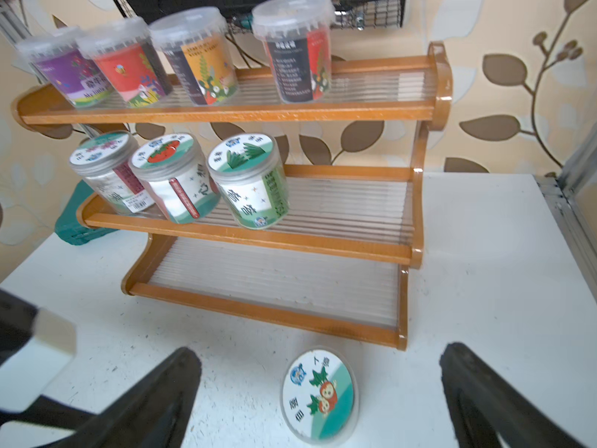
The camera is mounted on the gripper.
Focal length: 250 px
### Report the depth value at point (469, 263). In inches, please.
approx. 16.0 inches

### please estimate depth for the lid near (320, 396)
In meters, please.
approx. 0.264 meters

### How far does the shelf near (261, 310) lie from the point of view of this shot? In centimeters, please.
approx. 42.5 centimeters

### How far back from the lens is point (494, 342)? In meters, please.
approx. 0.332 meters

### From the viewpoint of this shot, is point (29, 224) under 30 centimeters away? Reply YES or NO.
NO

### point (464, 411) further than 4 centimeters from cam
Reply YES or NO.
YES

